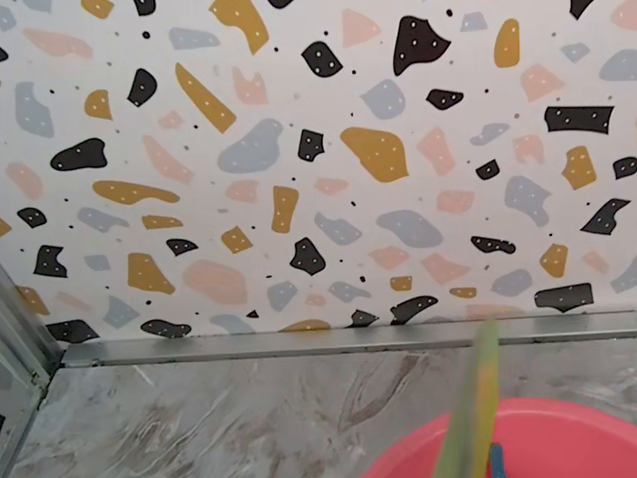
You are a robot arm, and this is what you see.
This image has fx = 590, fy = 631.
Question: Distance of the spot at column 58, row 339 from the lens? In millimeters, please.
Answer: 661 millimeters.

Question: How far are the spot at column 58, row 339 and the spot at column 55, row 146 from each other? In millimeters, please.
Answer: 236 millimeters.

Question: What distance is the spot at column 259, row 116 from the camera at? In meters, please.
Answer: 0.459 meters.

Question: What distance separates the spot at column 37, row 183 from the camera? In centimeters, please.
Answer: 52.4 centimeters.

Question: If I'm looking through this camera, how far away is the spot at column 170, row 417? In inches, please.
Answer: 22.1 inches.

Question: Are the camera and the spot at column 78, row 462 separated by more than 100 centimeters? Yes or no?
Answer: No.

